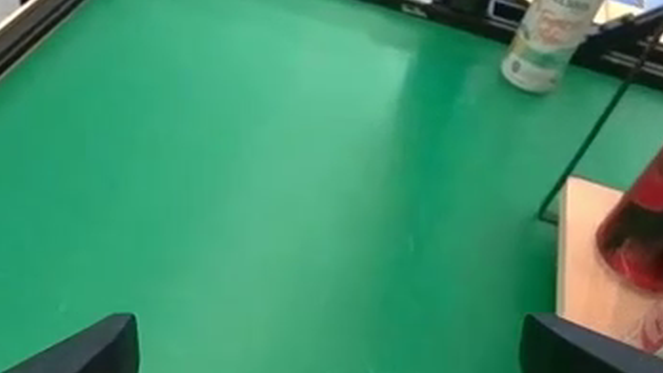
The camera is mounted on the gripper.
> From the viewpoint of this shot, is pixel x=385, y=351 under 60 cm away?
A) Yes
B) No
A
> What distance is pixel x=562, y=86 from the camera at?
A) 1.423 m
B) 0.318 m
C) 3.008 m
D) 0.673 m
D
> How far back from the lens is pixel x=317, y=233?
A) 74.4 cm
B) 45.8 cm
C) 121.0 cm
B
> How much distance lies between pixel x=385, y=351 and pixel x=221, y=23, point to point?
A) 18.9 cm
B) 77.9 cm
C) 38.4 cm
C
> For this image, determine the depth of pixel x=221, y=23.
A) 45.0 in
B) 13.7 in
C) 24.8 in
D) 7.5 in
C
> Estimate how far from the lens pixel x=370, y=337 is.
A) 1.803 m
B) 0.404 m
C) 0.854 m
B
